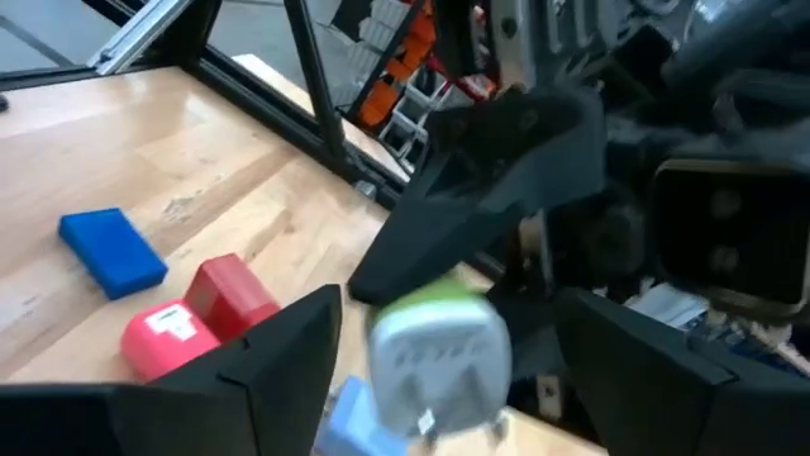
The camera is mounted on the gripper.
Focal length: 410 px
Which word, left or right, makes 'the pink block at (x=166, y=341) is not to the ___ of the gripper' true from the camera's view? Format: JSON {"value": "right"}
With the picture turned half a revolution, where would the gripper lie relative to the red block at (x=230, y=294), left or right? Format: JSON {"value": "left"}
